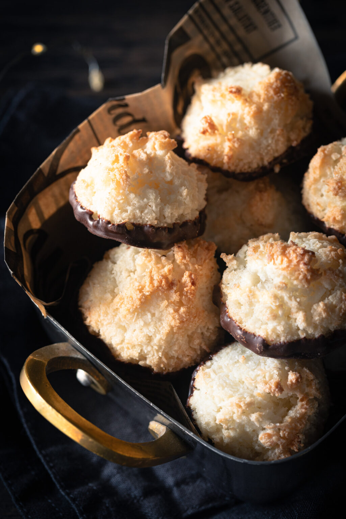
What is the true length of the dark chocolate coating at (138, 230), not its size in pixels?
4.3 cm.
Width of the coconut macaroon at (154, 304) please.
5.1 cm.
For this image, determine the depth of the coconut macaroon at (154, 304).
23.9 cm.
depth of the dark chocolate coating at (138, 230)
22.6 cm.
